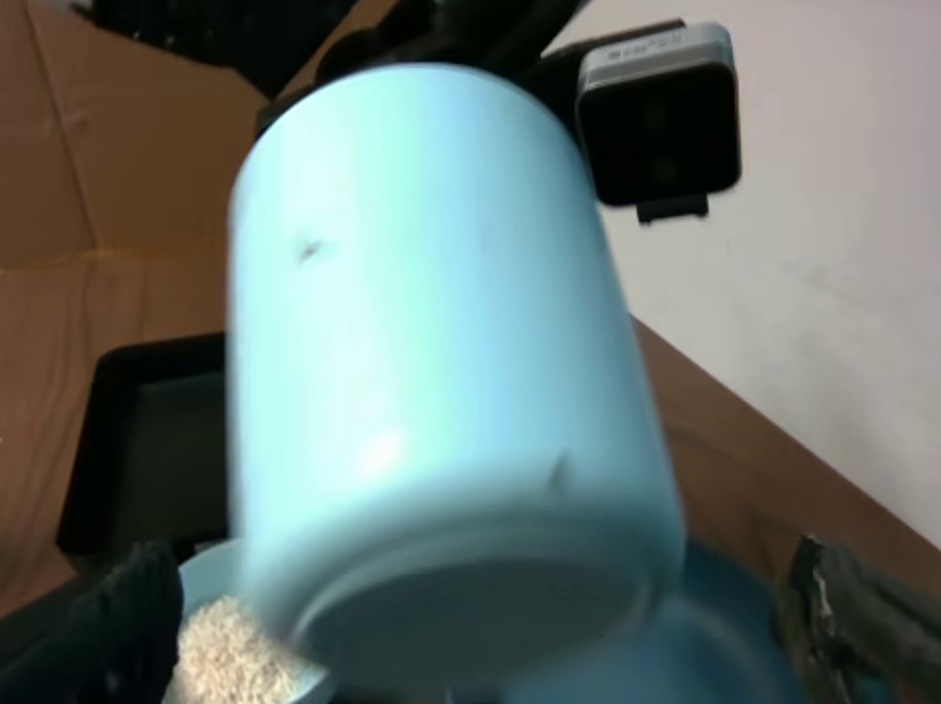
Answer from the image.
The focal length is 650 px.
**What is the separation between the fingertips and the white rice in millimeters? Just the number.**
332

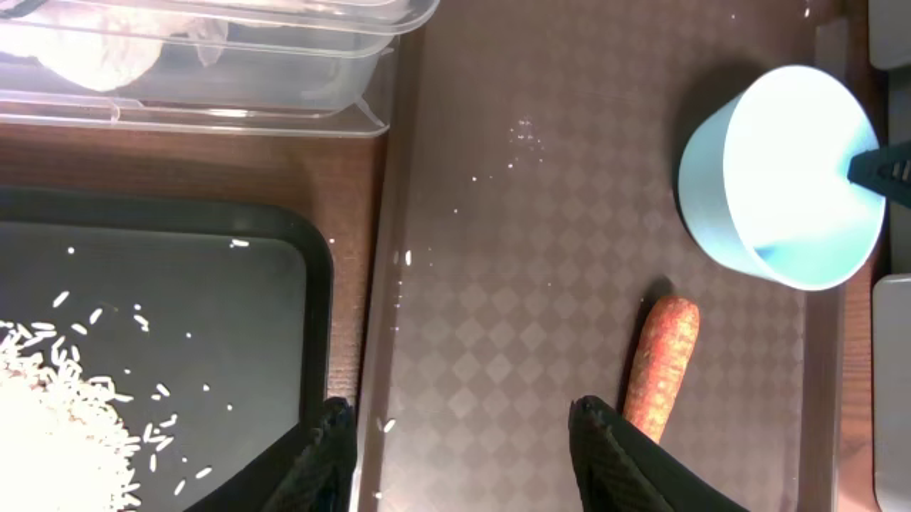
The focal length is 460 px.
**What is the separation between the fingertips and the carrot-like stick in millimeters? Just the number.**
183

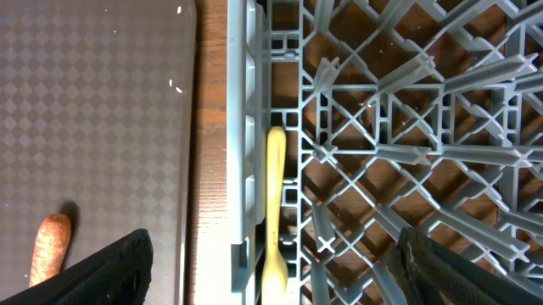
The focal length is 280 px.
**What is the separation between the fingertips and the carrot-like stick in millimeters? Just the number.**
265

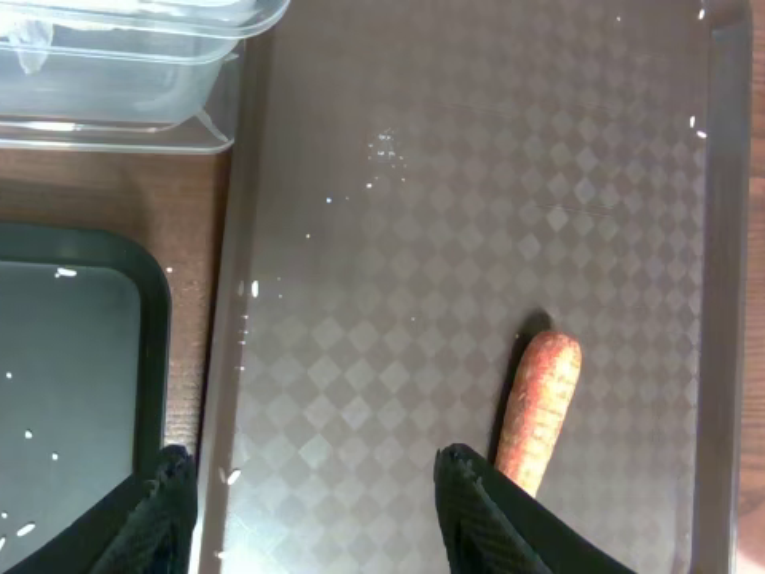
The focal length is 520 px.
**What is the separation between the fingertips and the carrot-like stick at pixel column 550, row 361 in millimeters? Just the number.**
188

